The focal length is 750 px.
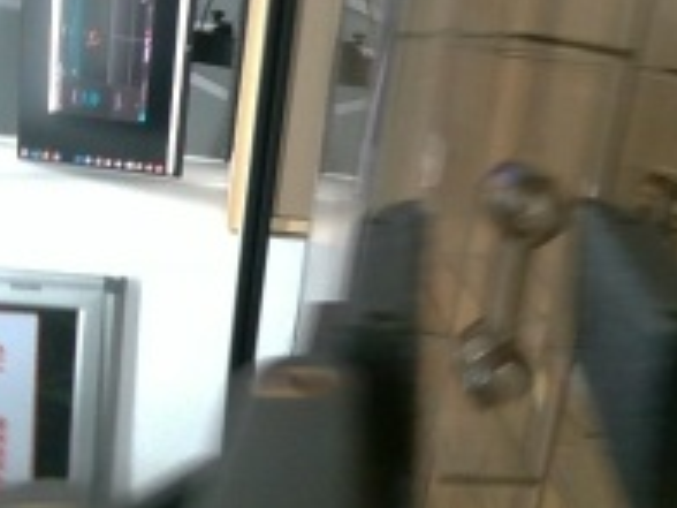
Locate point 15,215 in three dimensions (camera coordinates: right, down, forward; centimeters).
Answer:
(-66.2, -8.1, 163.5)

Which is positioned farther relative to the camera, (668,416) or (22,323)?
(22,323)

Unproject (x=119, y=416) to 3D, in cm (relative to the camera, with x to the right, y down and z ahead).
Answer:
(-44.9, 33.7, 163.7)

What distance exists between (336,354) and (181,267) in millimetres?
1528

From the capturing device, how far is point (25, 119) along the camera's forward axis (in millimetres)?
1762

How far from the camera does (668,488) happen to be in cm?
7.5

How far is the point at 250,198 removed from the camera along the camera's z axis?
3.645 ft

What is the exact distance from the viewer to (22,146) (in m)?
1.780

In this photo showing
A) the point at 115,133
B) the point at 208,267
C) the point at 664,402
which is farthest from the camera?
the point at 115,133

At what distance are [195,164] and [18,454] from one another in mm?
735

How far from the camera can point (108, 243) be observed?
160.4 centimetres

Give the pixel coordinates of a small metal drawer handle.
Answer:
[519,202]

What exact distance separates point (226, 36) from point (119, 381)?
2.662ft

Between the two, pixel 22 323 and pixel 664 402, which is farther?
pixel 22 323

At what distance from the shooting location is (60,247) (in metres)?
1.599

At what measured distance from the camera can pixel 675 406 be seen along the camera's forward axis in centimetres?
7.3

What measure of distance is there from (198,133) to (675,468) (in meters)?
1.851

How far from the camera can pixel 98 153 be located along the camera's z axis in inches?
70.04
